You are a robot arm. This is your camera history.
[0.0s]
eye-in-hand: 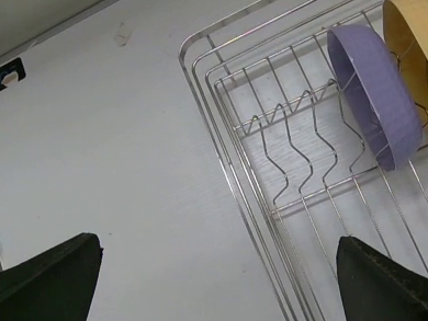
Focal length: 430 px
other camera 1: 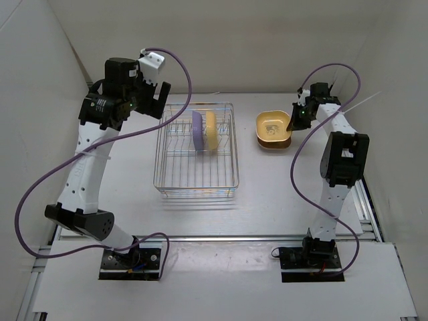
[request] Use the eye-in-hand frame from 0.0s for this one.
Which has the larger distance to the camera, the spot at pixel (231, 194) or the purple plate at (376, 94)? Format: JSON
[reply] {"answer": "spot at pixel (231, 194)"}
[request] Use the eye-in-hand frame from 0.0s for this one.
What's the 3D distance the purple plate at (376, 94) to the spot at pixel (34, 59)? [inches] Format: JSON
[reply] {"answer_in": 19.2}
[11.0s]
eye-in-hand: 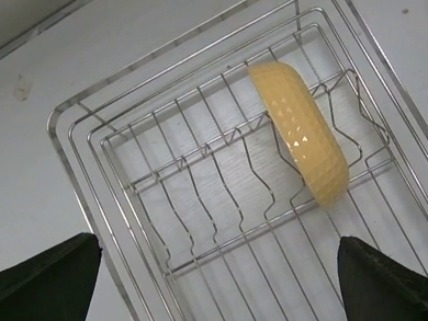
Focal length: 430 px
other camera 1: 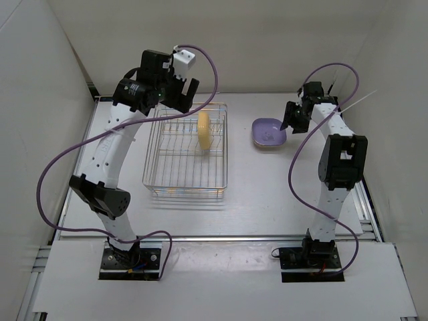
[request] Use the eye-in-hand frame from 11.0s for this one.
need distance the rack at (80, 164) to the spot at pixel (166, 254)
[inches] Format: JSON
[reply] {"answer_in": 5.5}
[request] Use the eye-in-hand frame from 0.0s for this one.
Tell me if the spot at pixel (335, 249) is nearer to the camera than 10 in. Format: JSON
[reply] {"answer": false}
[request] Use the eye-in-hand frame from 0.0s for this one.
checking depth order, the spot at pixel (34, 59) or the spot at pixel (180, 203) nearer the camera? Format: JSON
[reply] {"answer": "spot at pixel (180, 203)"}
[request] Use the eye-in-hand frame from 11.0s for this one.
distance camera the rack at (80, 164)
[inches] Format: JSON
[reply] {"answer_in": 19.2}
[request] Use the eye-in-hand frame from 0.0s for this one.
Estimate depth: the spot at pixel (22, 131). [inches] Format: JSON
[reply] {"answer_in": 24.2}
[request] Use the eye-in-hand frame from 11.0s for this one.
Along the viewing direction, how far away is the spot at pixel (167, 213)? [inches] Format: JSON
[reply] {"answer_in": 19.8}
